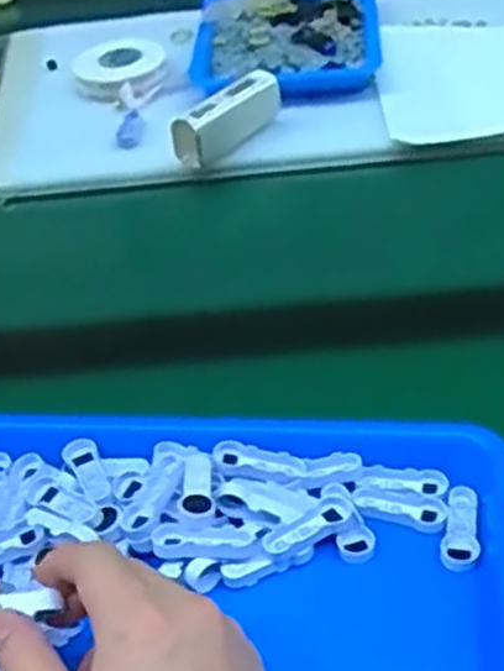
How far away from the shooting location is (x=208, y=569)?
44.7 cm

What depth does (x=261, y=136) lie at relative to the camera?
2.692 feet

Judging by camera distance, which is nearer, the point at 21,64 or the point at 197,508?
the point at 197,508

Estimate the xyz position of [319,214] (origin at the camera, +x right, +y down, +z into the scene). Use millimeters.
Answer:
(59, -103, 816)

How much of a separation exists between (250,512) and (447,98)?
0.49 m

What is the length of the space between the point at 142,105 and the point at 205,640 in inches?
25.54

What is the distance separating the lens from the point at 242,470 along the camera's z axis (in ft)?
1.62

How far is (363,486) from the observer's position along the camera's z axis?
0.49 meters

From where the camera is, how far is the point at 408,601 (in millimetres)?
445

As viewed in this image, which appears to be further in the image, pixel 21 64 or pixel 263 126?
pixel 21 64

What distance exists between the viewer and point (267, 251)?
83.3cm

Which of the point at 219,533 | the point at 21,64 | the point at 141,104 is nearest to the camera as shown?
the point at 219,533

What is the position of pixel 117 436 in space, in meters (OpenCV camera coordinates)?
(-0.077, 0.059, 0.517)

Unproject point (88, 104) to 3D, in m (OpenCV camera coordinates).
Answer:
(-0.155, -0.215, 0.903)

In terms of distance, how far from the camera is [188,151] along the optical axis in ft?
2.55

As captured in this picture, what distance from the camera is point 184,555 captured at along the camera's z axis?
0.44 m

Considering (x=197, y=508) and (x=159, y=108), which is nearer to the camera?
(x=197, y=508)

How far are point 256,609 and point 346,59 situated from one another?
22.84 inches

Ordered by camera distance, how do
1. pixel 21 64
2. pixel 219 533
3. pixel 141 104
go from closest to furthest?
pixel 219 533
pixel 141 104
pixel 21 64

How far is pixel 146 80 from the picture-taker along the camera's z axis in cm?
89.5

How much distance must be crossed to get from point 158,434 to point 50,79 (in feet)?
1.76

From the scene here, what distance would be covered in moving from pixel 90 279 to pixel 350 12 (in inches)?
15.02

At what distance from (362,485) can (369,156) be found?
37.3cm
